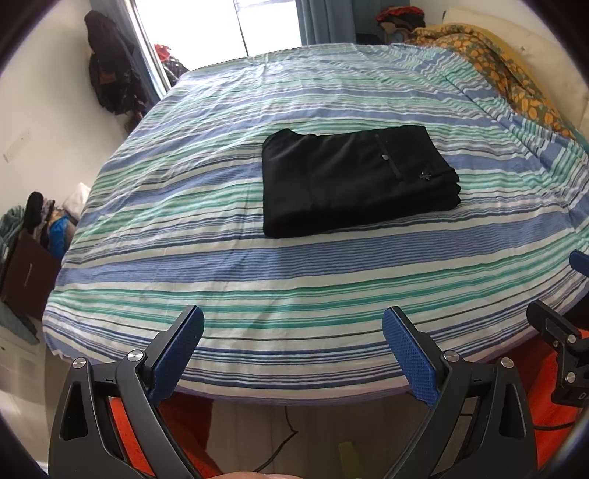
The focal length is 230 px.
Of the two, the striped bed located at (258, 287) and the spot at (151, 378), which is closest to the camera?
spot at (151, 378)
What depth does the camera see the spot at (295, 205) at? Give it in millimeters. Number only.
307
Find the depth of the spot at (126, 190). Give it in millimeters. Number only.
480
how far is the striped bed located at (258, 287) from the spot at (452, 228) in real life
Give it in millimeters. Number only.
299
